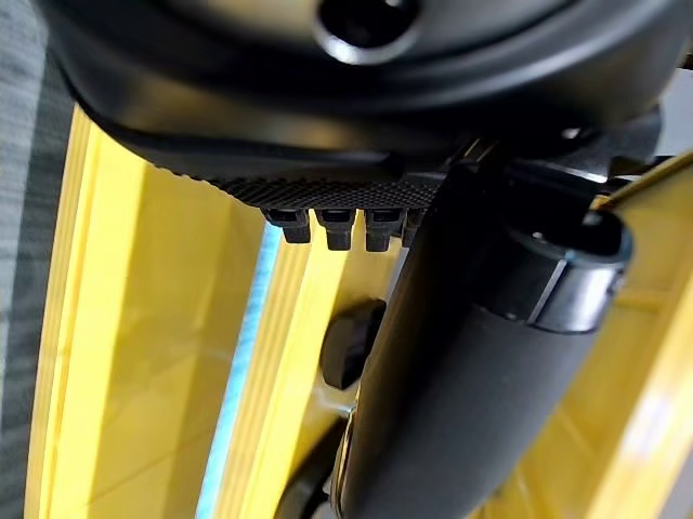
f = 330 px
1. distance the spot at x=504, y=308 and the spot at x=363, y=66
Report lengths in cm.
4.3
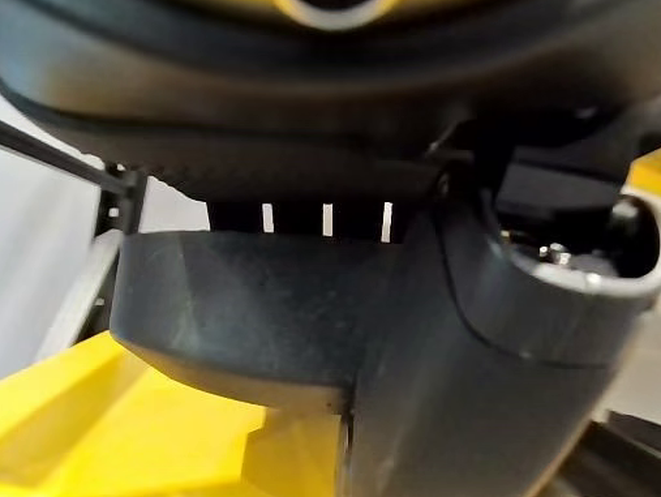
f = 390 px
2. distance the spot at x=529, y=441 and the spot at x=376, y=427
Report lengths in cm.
2.6
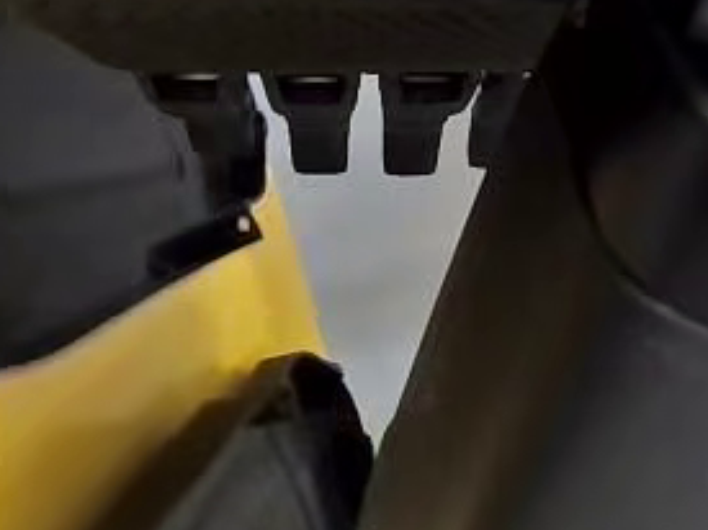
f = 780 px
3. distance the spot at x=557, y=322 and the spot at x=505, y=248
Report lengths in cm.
0.8
